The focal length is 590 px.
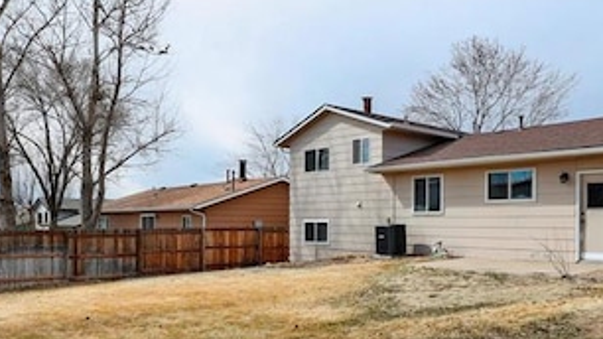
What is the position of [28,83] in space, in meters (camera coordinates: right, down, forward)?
(-10.25, -3.13, 24.45)

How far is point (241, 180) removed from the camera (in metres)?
30.0

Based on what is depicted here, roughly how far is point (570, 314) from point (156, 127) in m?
21.1

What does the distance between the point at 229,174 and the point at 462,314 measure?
25748 mm

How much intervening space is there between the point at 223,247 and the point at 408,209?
6.66 m

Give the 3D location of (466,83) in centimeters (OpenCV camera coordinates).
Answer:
(875, -448, 3101)

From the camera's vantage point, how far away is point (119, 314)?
8751 mm

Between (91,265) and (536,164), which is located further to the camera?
(91,265)

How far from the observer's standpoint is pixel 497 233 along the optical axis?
13574 mm

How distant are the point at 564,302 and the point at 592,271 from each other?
11.7ft

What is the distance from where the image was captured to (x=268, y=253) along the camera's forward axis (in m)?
20.7

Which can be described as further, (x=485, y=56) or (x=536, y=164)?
(x=485, y=56)

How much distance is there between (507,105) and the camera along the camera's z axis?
99.2ft

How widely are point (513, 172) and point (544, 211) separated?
4.10ft

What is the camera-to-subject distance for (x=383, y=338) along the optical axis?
19.6 feet

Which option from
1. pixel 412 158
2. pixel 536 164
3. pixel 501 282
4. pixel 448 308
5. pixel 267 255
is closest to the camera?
pixel 448 308

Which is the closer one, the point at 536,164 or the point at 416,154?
the point at 536,164

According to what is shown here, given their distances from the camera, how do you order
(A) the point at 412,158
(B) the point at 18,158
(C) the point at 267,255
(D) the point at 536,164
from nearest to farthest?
1. (D) the point at 536,164
2. (A) the point at 412,158
3. (C) the point at 267,255
4. (B) the point at 18,158

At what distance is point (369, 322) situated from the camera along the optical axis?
6.95 m

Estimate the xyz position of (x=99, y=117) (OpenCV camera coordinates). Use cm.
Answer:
(-735, -183, 2330)

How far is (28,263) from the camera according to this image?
14.9m

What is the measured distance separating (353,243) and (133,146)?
12.2 meters

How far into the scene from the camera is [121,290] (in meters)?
12.7
